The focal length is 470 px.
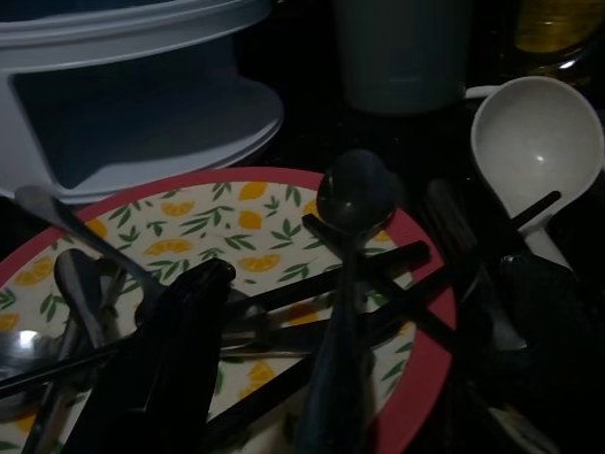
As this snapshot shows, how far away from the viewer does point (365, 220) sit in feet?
0.758

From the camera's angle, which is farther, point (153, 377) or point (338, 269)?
point (338, 269)

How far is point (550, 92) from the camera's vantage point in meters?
0.250

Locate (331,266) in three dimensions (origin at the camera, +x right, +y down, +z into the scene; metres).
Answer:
(0.014, 0.018, 0.226)

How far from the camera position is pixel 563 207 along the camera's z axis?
0.235 m

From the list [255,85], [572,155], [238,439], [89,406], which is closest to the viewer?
[89,406]

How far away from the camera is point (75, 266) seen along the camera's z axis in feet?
0.739

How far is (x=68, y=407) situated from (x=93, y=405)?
0.123 metres

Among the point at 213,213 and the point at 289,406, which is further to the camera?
the point at 213,213

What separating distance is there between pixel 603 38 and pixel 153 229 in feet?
1.332

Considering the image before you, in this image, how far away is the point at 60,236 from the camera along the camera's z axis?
0.256 m

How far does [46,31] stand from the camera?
0.760 ft

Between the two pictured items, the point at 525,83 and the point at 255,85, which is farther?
the point at 255,85

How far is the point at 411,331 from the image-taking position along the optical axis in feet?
0.589

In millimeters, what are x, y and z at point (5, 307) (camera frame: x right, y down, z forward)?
(-134, 36, 217)

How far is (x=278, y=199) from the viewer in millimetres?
273

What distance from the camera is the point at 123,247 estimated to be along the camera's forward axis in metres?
0.255

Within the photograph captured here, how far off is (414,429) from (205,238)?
151mm

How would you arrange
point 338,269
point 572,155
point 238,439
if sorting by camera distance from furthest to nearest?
point 572,155, point 338,269, point 238,439

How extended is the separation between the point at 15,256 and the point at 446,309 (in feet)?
0.700

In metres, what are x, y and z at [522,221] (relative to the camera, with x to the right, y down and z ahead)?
(0.110, -0.003, 0.227)

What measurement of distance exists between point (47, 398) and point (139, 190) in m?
0.145

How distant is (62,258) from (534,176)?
0.247 meters
